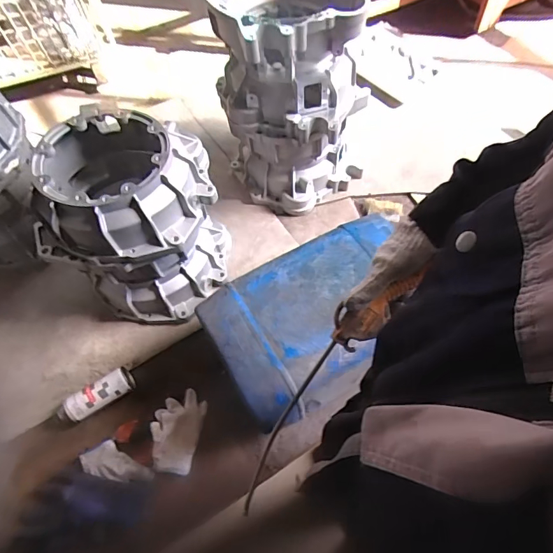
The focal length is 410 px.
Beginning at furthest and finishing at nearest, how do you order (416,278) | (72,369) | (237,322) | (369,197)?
(369,197), (72,369), (237,322), (416,278)

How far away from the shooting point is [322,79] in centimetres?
94.8

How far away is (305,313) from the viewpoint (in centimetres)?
79.7

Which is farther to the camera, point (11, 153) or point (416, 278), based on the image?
point (11, 153)

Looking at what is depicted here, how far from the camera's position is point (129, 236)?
820mm

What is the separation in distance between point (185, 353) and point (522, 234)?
3.095 feet

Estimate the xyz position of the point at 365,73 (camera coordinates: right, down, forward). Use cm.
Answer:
(33.8, -75.6, 153.4)

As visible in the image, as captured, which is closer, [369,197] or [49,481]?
[49,481]

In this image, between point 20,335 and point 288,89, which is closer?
point 288,89

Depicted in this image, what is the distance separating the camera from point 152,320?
1060 millimetres

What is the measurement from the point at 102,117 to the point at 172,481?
767 millimetres

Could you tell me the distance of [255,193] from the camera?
124.2cm

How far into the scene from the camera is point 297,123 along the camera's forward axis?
3.254ft

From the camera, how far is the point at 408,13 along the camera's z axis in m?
2.276

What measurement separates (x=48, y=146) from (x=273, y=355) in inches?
23.18

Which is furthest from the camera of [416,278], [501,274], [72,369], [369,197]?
[369,197]

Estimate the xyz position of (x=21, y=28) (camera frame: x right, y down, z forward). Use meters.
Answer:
(-1.297, -1.281, 2.367)

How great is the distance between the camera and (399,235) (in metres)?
0.435

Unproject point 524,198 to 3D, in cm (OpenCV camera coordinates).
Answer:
(13.9, -4.4, 21.7)

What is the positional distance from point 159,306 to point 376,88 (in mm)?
1105

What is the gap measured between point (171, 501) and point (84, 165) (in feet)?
2.427

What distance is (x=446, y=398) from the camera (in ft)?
0.711

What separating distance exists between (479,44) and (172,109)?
170.2 cm
